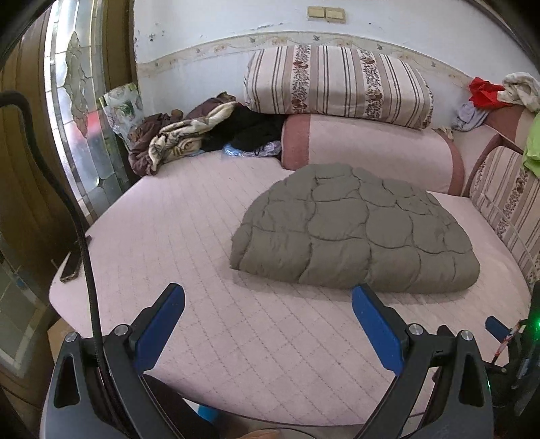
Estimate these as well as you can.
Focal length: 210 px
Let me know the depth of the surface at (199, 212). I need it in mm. 519 mm.
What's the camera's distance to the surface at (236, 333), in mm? 279 mm.
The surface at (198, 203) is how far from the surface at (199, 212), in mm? 48 mm.
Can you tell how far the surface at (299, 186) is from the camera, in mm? 440 mm.
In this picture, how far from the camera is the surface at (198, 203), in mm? 555 mm.
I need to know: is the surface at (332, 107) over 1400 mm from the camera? Nope.
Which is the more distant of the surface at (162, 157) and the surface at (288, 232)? The surface at (162, 157).
